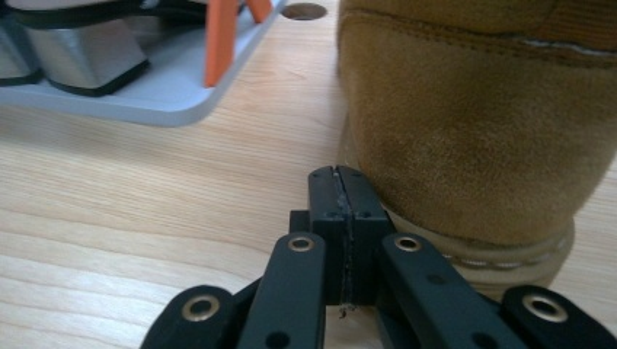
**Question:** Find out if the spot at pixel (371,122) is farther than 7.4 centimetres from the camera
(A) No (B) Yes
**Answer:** B

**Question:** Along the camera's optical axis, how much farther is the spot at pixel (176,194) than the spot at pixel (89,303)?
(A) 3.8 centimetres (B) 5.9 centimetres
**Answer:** A

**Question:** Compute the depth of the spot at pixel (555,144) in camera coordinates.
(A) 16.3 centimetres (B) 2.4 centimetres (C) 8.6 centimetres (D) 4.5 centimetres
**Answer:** C

